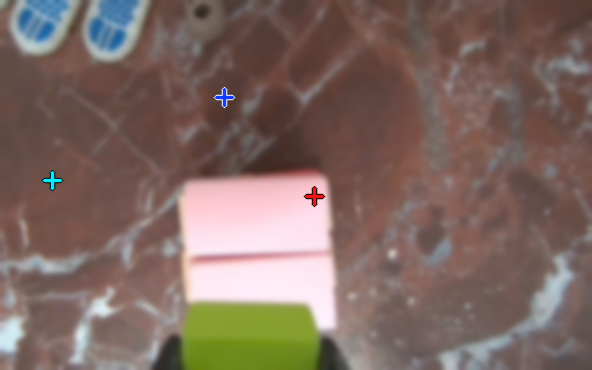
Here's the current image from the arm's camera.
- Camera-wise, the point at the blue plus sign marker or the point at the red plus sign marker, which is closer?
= point at the red plus sign marker
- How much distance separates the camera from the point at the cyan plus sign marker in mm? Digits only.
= 192
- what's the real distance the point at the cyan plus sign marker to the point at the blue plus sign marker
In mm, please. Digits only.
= 101
